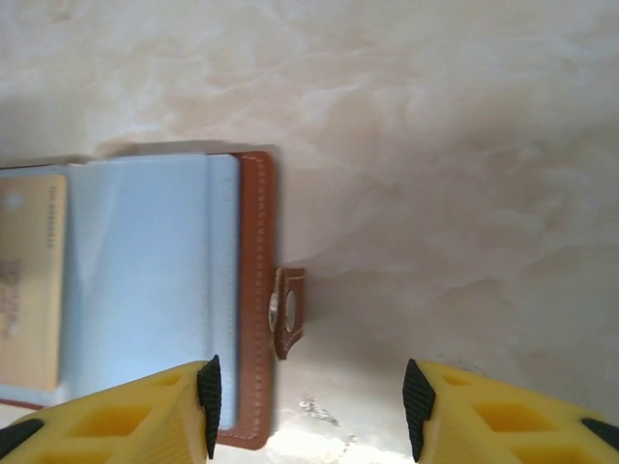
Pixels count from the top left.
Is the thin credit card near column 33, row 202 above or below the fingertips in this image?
above
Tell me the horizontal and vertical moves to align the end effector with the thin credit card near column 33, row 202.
114 mm to the left; 18 mm up
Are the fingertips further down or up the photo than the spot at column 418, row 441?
up
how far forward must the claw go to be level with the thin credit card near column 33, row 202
77 mm
